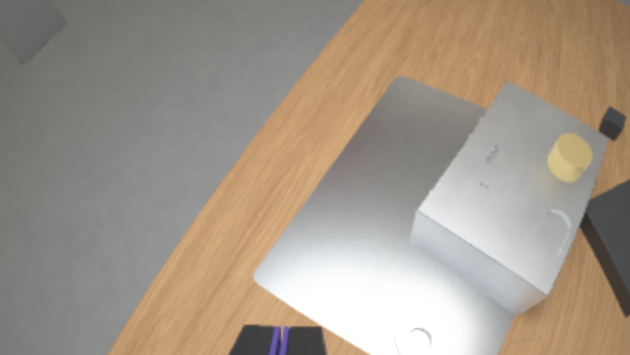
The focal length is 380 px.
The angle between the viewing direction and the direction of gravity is 34 deg.
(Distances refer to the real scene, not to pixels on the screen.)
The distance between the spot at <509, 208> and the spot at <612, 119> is 0.216 m.
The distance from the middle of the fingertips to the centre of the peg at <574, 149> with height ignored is 0.239 m.
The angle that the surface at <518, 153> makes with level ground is 0 deg.
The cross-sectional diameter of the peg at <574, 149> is 0.032 m.
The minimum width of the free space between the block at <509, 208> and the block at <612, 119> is 0.073 m.
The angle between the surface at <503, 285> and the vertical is 0 deg.
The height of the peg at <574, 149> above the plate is 0.021 m.
